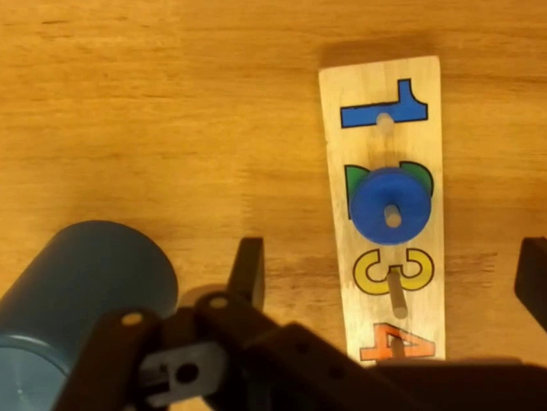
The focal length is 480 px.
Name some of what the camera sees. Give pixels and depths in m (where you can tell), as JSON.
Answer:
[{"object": "blue ring", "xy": [371, 220]}, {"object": "blue-grey upside-down cup", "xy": [87, 277], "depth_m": 0.226}, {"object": "platform", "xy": [360, 83], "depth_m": 0.216}]

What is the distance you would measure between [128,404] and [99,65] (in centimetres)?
18.5

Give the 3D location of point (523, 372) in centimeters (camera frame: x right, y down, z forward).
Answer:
(4.8, 3.2, 8.9)

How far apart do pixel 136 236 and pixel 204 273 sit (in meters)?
0.04

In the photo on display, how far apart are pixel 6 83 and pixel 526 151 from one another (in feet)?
0.83

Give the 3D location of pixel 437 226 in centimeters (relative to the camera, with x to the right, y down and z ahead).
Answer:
(8.3, 1.1, 23.5)

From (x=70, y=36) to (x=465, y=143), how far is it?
0.631 ft

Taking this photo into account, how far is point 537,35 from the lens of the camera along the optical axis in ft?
0.67

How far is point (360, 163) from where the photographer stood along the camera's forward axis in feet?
0.75

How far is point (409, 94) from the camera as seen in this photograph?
0.701ft

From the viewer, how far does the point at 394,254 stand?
9.57 inches

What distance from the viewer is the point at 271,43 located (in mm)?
218

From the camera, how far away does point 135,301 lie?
235mm

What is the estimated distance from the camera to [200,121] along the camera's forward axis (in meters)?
0.23

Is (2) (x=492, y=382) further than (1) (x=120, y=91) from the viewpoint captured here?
No

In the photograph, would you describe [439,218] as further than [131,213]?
No

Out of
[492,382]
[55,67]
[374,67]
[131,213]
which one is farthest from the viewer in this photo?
[131,213]

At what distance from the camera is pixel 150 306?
244mm
